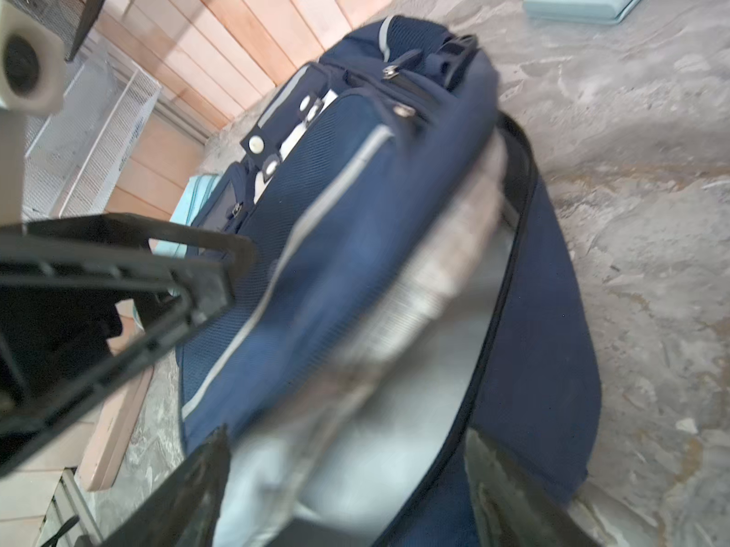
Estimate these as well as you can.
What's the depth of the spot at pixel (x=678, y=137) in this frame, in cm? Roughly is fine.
18
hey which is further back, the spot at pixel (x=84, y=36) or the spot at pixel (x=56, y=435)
spot at pixel (x=84, y=36)
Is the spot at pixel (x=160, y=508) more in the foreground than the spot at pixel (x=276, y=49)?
yes
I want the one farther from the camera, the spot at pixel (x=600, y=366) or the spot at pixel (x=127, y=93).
spot at pixel (x=127, y=93)
